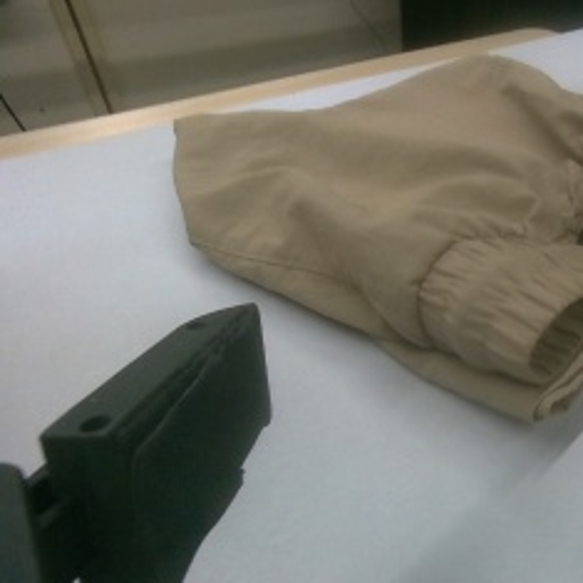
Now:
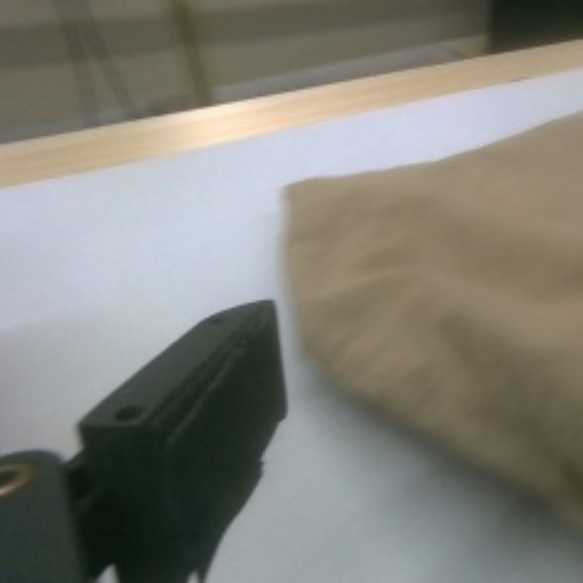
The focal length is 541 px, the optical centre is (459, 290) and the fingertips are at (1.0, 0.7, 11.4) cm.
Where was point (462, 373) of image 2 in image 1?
[312, 249]
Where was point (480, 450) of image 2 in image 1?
[325, 308]
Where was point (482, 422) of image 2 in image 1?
[326, 288]
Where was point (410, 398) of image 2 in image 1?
[275, 271]
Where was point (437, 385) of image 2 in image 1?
[295, 260]
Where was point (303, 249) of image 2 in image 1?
[191, 164]
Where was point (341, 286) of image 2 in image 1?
[221, 185]
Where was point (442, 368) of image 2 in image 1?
[298, 246]
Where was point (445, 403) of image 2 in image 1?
[300, 274]
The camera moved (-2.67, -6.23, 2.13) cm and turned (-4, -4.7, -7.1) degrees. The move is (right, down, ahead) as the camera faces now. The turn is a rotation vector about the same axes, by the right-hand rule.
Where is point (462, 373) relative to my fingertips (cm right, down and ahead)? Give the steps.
In image 1: (312, 249)
Lens distortion: small
With the camera's turn undone = (312, 249) rotated by (4, 4.7, 7.1) degrees = (366, 197)
Shift in y = 197 - 373 = -176 px
Pixels from centre = 197 - 290 = -93 px
Depth = (focal length · move down - pixels from centre · move ahead) / shift = (541 · (-6.23) - (-93) · 2.13) / (-176) = (-3370.43 - (-198.09)) / (-176) = -3172.34 / (-176) = 18.0 cm
Right of the camera = (x - centre x) · depth / focal length = (462 - 459) · 18.0 / 541 = 0.1 cm
Down from the camera = (y - centre y) · depth / focal length = (373 - 290) · 18.0 / 541 = 2.8 cm
From the fingertips = (right, down, depth) - fingertips = (0.1, 2.8, 18.0) - (1.0, 0.7, 11.4) = (-0.9, 2.1, 6.6) cm
Would closing now pinch that exact spot? no
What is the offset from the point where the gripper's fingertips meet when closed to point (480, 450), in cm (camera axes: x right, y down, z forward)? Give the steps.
In image 1: (325, 308)
Lens distortion: small
With the camera's turn undone = (325, 308) rotated by (4, 4.7, 7.1) degrees = (372, 257)
Shift in y = 257 - 450 = -193 px
Pixels from centre = 257 - 290 = -33 px
Depth = (focal length · move down - pixels from centre · move ahead) / shift = (541 · (-6.23) - (-33) · 2.13) / (-193) = (-3370.43 - (-70.29)) / (-193) = -3300.14 / (-193) = 17.1 cm
Right of the camera = (x - centre x) · depth / focal length = (480 - 459) · 17.1 / 541 = 0.7 cm
Down from the camera = (y - centre y) · depth / focal length = (450 - 290) · 17.1 / 541 = 5.1 cm
From the fingertips = (right, down, depth) - fingertips = (0.7, 5.1, 17.1) - (1.0, 0.7, 11.4) = (-0.3, 4.4, 5.7) cm
Would closing now pinch that exact spot? no
